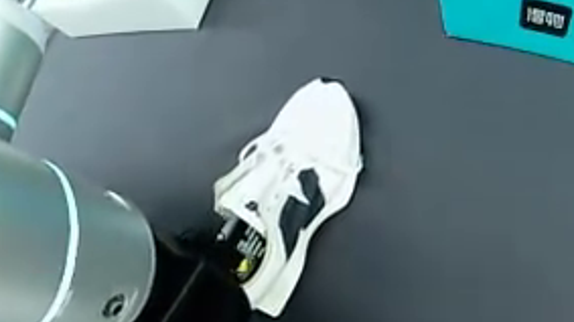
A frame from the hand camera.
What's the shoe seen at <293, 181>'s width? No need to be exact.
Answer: 0.12 meters
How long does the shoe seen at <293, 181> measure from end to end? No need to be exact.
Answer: 0.22 meters
